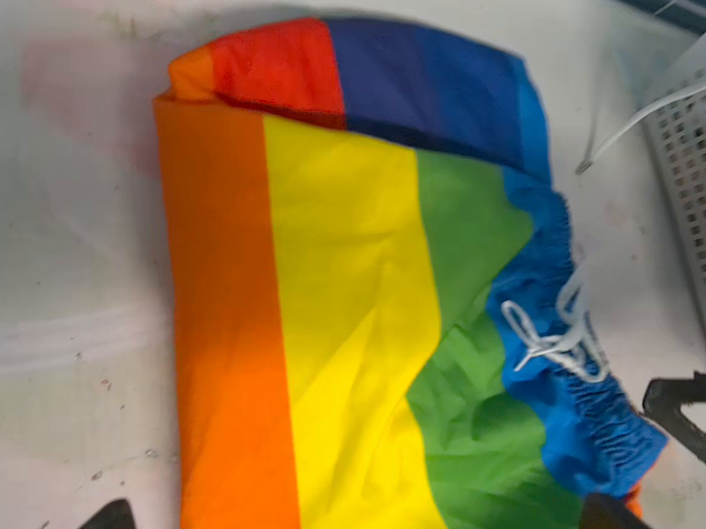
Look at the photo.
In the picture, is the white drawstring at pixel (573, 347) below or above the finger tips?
In the picture, the white drawstring at pixel (573, 347) is above the finger tips.
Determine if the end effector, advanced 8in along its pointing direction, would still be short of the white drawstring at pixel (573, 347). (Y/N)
N
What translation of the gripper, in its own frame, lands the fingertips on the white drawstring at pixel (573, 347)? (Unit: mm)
It's 110mm to the right, 54mm down and 119mm forward in the gripper's frame.
